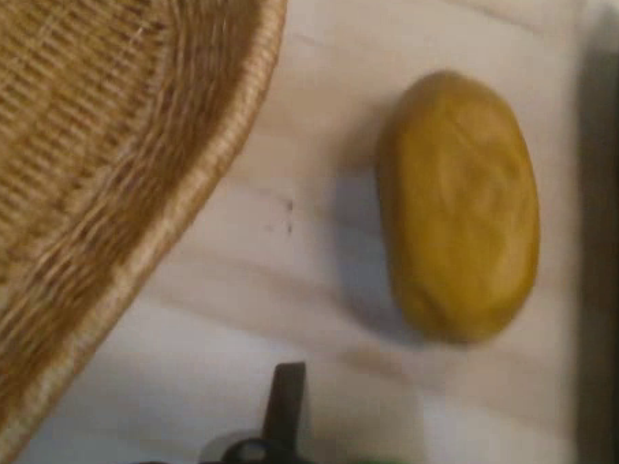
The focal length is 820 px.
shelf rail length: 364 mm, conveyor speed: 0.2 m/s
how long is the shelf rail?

364 mm

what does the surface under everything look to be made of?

light-coloured wood

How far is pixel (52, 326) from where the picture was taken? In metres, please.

0.28

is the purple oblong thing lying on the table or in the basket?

on the table, but it's yellowish-brown, not purple

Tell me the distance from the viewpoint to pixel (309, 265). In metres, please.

0.30

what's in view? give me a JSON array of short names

["woven basket", "yellowish-brown oblong object", "light wooden surface", "dark gripper part"]

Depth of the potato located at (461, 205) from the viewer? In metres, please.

0.26

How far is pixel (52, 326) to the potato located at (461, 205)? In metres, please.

0.14

